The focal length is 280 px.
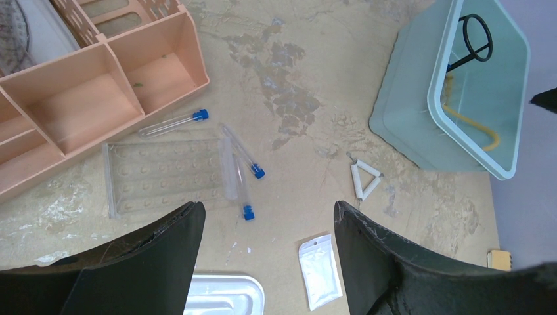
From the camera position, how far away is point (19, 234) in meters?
0.26

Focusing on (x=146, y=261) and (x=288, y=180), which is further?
(x=288, y=180)

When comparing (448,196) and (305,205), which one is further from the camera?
(448,196)

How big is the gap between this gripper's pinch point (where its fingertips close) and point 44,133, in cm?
21.8

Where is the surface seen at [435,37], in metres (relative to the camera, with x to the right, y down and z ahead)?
(0.232, -0.185, 0.423)

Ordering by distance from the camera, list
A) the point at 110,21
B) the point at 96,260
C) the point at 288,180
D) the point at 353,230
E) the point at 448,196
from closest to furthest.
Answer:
the point at 96,260, the point at 353,230, the point at 110,21, the point at 288,180, the point at 448,196

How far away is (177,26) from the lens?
0.29 m

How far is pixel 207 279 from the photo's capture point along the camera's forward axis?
13.07 inches

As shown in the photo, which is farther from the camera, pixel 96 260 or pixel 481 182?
pixel 481 182

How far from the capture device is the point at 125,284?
0.239 ft

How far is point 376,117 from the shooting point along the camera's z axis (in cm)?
47.4

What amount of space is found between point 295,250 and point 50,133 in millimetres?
313

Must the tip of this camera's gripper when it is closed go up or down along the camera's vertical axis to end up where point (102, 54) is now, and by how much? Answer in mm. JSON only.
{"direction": "up", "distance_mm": 120}

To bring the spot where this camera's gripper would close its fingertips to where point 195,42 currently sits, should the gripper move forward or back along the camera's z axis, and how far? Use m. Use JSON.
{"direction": "forward", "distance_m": 0.146}

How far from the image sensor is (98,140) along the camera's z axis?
26.8 cm

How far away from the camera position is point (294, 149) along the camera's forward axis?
41.9cm

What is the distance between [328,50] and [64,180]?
16.07 inches

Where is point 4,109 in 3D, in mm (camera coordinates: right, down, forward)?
(-239, -44, 240)

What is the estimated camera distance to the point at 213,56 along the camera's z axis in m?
0.38

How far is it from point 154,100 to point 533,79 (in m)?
0.75

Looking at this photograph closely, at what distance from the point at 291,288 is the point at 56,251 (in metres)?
0.28

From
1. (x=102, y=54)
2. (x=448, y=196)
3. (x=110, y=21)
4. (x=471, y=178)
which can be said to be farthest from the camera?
(x=471, y=178)

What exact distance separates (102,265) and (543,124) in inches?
31.51

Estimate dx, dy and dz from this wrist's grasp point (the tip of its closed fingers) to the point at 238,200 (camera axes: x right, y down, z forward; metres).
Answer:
(-0.050, 0.028, 0.221)

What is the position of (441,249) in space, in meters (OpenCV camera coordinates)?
(0.314, 0.176, 0.554)

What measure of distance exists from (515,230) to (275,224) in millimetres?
605

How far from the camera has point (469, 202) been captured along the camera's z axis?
2.027 feet
